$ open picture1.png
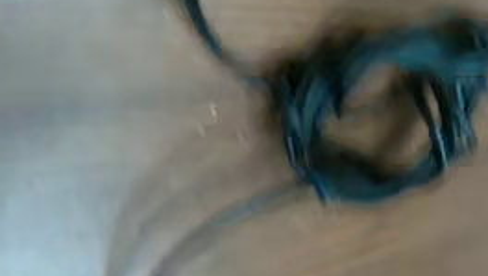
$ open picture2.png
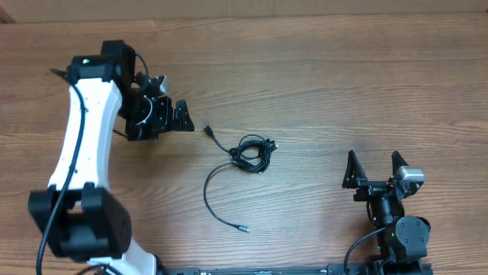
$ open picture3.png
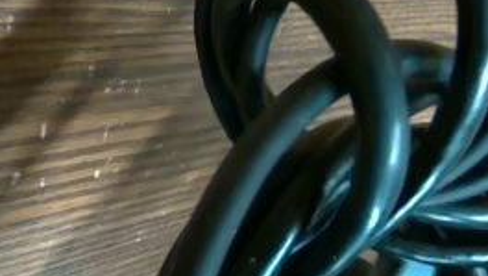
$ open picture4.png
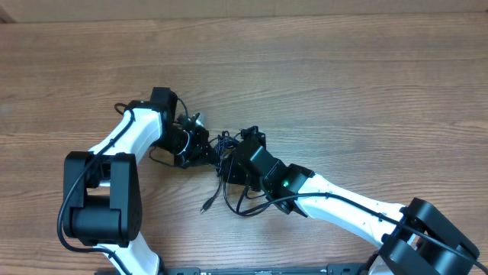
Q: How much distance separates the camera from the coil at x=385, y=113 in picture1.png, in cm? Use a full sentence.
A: The image puts the coil at x=385, y=113 in picture1.png at a depth of 32.5 cm.
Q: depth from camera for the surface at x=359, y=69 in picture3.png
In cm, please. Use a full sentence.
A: The z-distance from the camera to the surface at x=359, y=69 in picture3.png is 7.5 cm.
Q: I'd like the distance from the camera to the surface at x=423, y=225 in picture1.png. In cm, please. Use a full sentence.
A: The range from the camera to the surface at x=423, y=225 in picture1.png is 37.5 cm.
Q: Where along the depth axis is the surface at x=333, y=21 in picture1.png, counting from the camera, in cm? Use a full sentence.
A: From where the picture was taken, the surface at x=333, y=21 in picture1.png is about 28.8 cm away.
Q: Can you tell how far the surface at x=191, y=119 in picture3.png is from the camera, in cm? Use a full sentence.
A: Looking through the camera, the surface at x=191, y=119 in picture3.png is about 14.2 cm away.
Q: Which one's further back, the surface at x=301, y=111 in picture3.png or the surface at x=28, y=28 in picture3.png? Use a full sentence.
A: Comparing the surface at x=301, y=111 in picture3.png with the surface at x=28, y=28 in picture3.png, the object at greater depth is the surface at x=28, y=28 in picture3.png.
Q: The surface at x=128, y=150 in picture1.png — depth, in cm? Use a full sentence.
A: The surface at x=128, y=150 in picture1.png is at a depth of 25.7 cm.
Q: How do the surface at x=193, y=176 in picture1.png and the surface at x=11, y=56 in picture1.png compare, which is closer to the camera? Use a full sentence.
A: Of the two, the surface at x=193, y=176 in picture1.png and the surface at x=11, y=56 in picture1.png, the one nearest the camera is the surface at x=11, y=56 in picture1.png.
